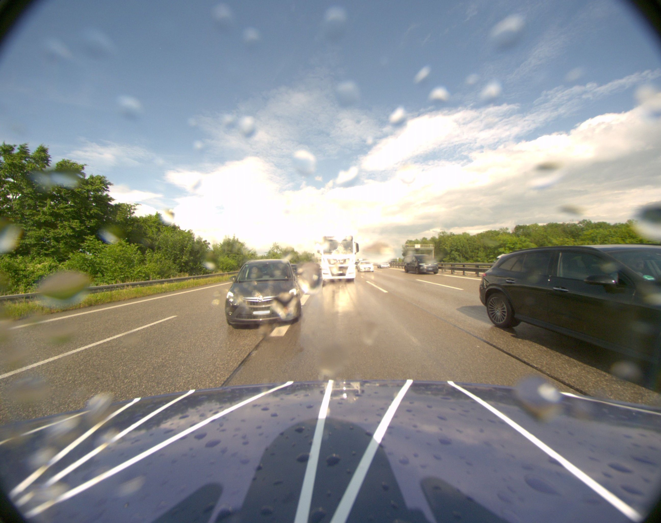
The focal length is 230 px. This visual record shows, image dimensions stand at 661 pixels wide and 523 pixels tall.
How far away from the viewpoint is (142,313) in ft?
27.1

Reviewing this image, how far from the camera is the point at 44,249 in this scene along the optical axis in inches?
618

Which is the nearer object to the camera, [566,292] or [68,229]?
[566,292]

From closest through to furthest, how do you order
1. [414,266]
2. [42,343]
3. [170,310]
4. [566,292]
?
1. [566,292]
2. [42,343]
3. [170,310]
4. [414,266]

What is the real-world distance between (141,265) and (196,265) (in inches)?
313

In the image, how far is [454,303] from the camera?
8.40m

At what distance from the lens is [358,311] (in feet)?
25.0

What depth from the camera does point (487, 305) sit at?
5.14 m

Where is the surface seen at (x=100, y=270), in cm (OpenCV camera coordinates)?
(-1367, 38, 1373)

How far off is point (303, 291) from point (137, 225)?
2066 centimetres

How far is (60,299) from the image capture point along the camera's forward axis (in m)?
8.89

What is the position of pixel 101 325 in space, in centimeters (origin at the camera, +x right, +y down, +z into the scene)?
(-674, 179, 678)

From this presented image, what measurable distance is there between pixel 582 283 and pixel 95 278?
20850 mm

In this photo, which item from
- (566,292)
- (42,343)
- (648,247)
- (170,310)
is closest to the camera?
(566,292)

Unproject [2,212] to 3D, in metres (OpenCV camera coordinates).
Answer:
(-19.96, -3.09, 14.06)

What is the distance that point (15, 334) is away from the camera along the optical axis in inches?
245

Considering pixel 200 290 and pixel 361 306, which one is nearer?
pixel 361 306

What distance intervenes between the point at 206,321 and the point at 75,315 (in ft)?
19.3

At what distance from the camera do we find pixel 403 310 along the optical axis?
7.54 meters

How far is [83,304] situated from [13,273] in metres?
5.44

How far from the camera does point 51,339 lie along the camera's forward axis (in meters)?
5.64

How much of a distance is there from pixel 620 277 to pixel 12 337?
13423 millimetres
